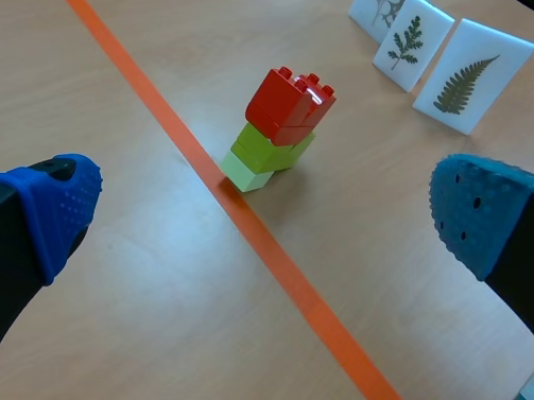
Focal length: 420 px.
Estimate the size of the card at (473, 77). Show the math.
Actual size ≈ 10.8 cm
Edge pixels: (447, 125), (499, 31)
Size in the image = sqrt((499 - 447)^2 + (125 - 31)^2) = 107 px
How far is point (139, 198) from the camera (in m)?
0.335
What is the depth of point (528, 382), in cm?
28.6
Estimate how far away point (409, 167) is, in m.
0.396
